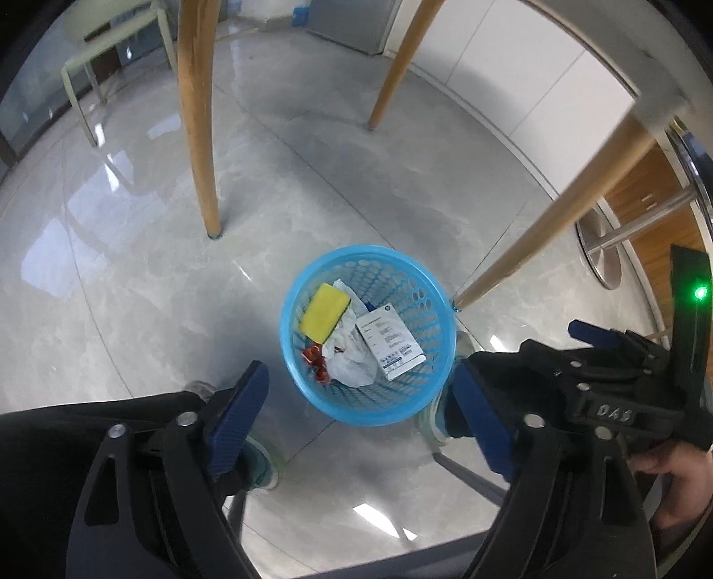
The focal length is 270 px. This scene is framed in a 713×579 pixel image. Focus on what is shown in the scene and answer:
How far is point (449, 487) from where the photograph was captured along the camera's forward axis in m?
0.52

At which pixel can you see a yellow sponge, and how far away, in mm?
[325,310], 394 mm

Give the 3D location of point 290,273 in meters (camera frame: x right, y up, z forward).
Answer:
(-0.152, 0.044, 0.589)

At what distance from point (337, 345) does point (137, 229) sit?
61.0 centimetres

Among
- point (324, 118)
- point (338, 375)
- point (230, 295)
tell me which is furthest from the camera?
point (324, 118)

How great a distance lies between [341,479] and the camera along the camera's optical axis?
487 mm

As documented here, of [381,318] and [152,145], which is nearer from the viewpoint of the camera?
[381,318]

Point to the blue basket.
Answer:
(367,414)

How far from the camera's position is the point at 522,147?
878 millimetres

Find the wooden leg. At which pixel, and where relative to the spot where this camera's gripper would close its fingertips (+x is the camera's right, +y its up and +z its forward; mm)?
(548, 222), offset (261, 133, 175)

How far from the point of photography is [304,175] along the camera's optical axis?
670 millimetres

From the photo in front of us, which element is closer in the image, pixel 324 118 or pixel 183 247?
pixel 183 247

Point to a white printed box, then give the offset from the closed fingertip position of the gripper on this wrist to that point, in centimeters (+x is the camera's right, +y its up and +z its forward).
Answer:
(390, 341), offset (4.7, -3.9, 28.5)

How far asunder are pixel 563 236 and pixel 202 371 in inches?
50.28

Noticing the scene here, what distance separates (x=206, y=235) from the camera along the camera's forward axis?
568 millimetres

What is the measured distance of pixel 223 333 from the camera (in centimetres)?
52.1

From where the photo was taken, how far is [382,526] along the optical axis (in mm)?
467

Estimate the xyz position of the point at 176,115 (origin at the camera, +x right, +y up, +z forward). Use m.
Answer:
(-0.644, 0.625, 0.645)

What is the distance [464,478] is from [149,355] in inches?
27.67

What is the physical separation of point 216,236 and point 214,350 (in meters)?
0.26

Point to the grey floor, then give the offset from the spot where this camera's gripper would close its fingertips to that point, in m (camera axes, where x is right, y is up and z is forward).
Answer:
(133, 267), offset (-0.557, 0.101, 0.372)

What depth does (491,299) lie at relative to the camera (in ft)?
2.27

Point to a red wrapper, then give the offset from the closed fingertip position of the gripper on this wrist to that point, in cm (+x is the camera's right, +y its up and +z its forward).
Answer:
[315,358], offset (-7.1, -6.9, 29.5)
